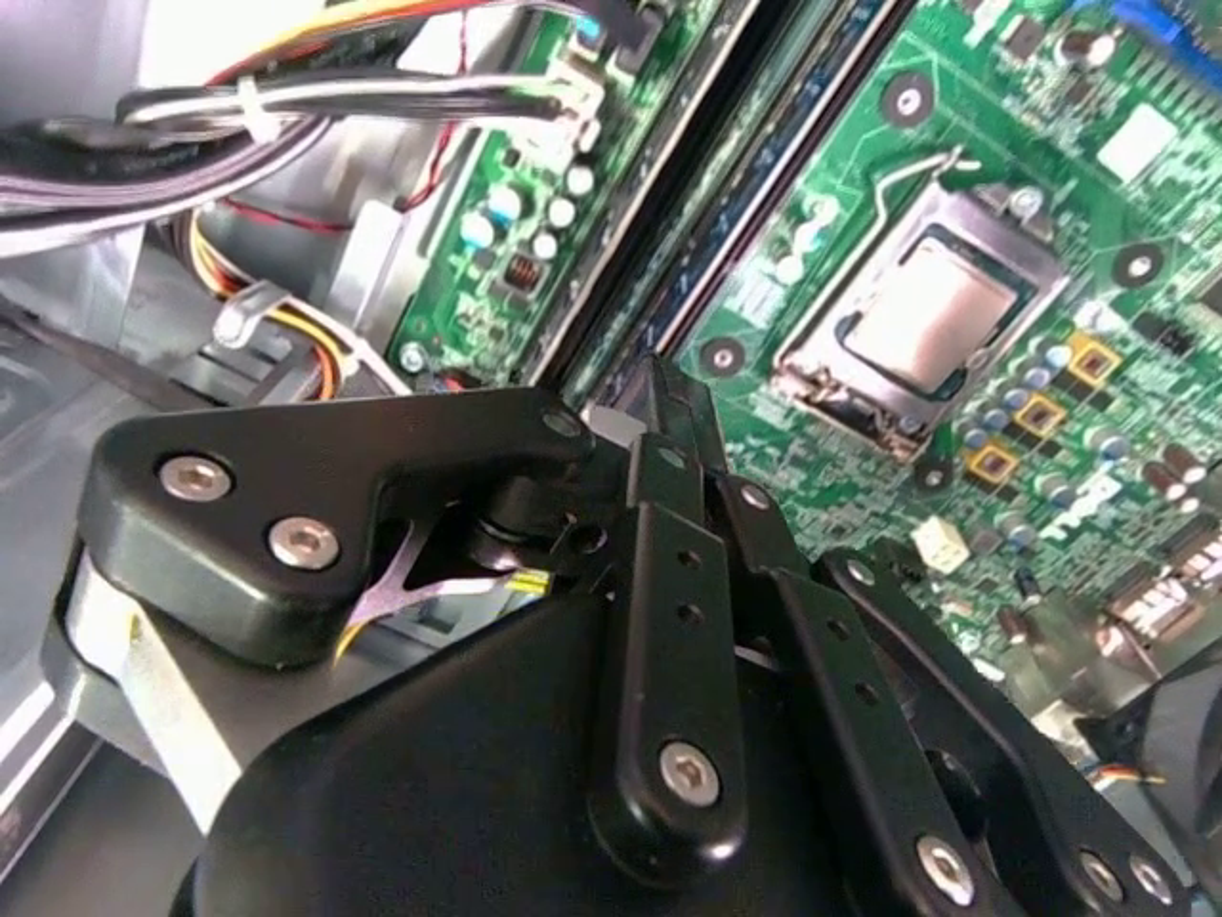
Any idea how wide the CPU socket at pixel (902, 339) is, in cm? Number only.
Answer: 6.7
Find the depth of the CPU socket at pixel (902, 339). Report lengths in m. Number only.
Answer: 0.196
